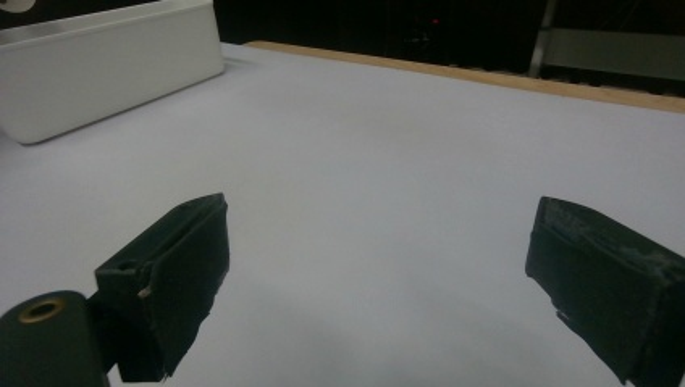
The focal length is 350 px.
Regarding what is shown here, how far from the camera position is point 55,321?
0.180 ft

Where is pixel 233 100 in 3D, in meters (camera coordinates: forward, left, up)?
(0.427, 0.132, 0.113)

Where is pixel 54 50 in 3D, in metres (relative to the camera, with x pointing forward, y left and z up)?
(0.344, 0.284, 0.141)

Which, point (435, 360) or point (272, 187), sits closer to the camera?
point (435, 360)

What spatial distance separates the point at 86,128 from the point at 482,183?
1.376 ft

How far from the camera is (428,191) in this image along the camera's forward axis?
0.848 ft

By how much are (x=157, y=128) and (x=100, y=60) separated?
0.312 feet

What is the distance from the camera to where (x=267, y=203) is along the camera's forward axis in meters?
0.26

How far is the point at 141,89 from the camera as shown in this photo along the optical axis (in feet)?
1.38

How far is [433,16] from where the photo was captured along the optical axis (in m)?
1.60

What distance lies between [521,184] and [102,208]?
0.32 m

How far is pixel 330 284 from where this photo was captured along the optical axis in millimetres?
198

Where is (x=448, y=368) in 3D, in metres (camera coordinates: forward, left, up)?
(0.156, -0.048, -0.079)

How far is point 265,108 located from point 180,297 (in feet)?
1.17

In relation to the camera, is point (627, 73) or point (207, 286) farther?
point (627, 73)

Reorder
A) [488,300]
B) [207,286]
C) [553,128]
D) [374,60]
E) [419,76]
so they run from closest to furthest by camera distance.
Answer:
[207,286], [488,300], [553,128], [419,76], [374,60]

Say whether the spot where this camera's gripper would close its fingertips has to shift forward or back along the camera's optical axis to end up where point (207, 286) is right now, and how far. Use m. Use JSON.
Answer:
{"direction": "back", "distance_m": 0.034}

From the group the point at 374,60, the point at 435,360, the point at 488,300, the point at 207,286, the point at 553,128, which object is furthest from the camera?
the point at 374,60

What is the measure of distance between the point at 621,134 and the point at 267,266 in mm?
316

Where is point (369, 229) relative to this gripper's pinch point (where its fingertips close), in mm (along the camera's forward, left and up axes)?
(119, -9, -18)

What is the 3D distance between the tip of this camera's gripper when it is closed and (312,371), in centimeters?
9.1

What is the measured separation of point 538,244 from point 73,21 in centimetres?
55.9

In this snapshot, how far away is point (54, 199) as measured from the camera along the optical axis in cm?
28.4

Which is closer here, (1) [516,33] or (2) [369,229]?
(2) [369,229]

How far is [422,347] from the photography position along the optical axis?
6.48 inches

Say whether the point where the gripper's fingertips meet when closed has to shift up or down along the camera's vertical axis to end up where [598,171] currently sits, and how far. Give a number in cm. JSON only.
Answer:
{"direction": "up", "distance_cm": 2.3}

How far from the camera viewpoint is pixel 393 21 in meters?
1.70
